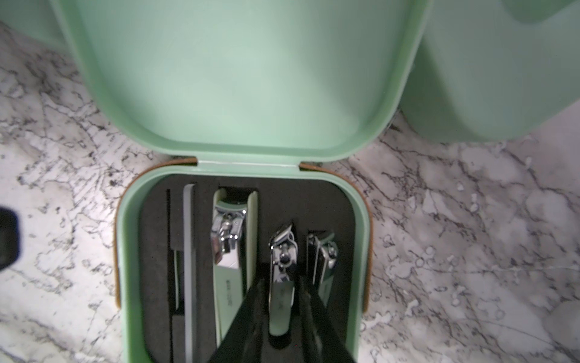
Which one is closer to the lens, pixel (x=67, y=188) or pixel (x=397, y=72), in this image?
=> Pixel (x=397, y=72), I think.
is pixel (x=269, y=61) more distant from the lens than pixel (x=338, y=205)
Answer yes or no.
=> No
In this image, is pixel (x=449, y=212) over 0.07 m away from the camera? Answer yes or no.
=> Yes
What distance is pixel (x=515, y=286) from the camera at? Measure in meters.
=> Depth: 0.120 m.
